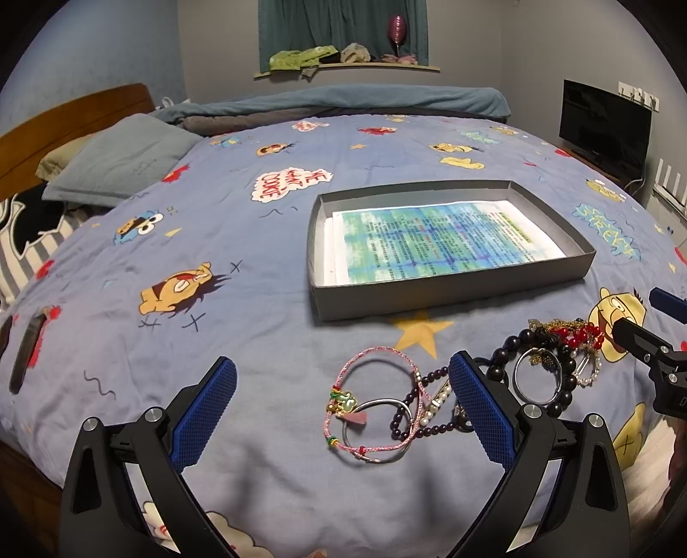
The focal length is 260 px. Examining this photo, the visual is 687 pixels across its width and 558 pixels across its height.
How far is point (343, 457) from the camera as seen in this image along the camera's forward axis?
0.14 m

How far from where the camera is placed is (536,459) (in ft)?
0.14

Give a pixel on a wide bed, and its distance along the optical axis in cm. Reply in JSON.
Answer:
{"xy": [180, 343], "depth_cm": 19.7}

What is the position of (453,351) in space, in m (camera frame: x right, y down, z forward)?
(0.084, 0.052, 0.186)

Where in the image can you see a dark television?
(606, 119)

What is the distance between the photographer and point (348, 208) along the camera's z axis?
0.34m

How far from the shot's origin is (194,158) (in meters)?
0.69

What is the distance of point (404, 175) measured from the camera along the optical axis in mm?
436

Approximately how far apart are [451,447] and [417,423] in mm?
32

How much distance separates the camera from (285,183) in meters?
0.45

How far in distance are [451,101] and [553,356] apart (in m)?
1.28

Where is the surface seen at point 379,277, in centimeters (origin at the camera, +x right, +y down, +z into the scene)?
(3.3, -0.6, 24.5)

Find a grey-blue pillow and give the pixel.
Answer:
(124, 163)

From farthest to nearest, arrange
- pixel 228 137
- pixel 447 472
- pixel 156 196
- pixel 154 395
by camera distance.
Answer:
pixel 228 137 → pixel 156 196 → pixel 154 395 → pixel 447 472

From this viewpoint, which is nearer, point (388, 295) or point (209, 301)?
point (388, 295)

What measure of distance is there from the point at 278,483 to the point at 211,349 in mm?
118

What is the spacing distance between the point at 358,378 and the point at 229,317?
122mm

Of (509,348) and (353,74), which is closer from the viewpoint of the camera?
(509,348)

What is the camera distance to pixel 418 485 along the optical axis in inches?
4.98

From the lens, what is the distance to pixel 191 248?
324 millimetres
